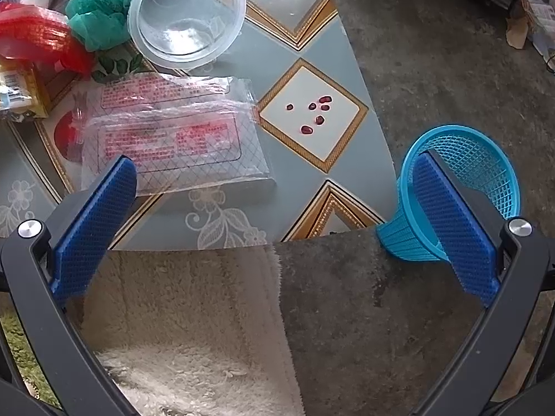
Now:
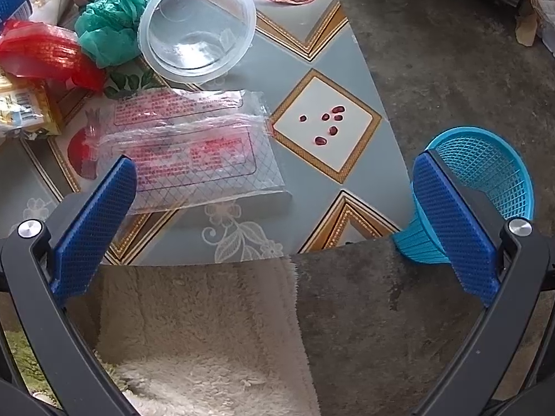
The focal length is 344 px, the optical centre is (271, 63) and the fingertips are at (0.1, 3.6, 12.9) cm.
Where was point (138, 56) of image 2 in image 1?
[127, 41]
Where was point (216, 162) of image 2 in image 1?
[202, 147]
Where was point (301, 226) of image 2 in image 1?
[285, 213]
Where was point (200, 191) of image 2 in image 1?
[184, 175]
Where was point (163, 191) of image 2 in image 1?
[148, 175]
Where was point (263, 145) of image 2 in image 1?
[248, 132]
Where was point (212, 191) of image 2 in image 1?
[197, 176]
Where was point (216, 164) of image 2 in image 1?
[201, 149]
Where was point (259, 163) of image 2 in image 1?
[244, 149]
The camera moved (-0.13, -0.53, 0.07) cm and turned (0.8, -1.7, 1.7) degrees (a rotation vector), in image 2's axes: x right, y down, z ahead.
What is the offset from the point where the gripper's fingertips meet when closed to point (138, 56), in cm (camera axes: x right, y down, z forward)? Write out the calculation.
Same point in image 1: (127, 41)
Lens distortion: small
Without the rotation = (127, 41) rotated by (-0.8, 1.7, -1.7) degrees = (138, 50)
Shift in y = 50 - 56 = -6 px, too small to triangulate
Estimated depth ≈ 25.9 cm
Right of the camera ≈ -10.6 cm
Down from the camera ≈ -0.6 cm
Offset = (right, down, depth) - fingertips = (-10.6, -0.6, 25.9) - (0.1, 3.6, 12.9) = (-10.7, -4.2, 13.0) cm
Is that point where the fingertips would close? no
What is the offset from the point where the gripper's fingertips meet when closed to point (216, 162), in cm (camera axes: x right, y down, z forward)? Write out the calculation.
Same point in image 1: (202, 147)
Lens distortion: small
Without the rotation = (202, 147) rotated by (-0.8, 1.7, -1.7) degrees = (215, 153)
Shift in y = 153 - 162 = -9 px, too small to triangulate
Estimated depth ≈ 20.9 cm
Right of the camera ≈ -3.5 cm
Down from the camera ≈ 6.2 cm
Offset = (right, down, depth) - fingertips = (-3.5, 6.2, 20.9) - (0.1, 3.6, 12.9) = (-3.6, 2.6, 8.0) cm
Is that point where the fingertips would close? no
